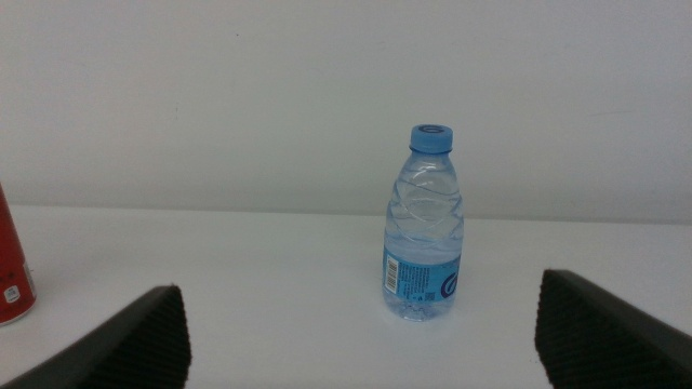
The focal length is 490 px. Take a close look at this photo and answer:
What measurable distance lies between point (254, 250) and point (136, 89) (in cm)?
26.0

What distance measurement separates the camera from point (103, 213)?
60.7cm

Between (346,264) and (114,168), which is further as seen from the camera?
(114,168)

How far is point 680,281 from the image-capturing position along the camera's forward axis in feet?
1.596

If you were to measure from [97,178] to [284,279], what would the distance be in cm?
33.9

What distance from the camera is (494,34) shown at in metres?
0.568

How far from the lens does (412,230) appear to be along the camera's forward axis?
0.372 metres

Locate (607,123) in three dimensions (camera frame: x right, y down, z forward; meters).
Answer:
(0.333, -0.091, 0.609)

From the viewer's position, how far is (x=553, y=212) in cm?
66.3

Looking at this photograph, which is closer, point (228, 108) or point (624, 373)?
point (624, 373)

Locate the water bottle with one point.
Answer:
(425, 226)

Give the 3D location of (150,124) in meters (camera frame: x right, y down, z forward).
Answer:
(-0.241, -0.093, 0.630)

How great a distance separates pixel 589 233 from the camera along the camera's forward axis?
22.71 inches

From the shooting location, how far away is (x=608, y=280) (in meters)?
0.486

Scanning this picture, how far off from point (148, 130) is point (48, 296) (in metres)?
0.257

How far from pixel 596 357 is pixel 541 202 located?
1.991ft

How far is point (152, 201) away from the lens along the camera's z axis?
26.60 inches
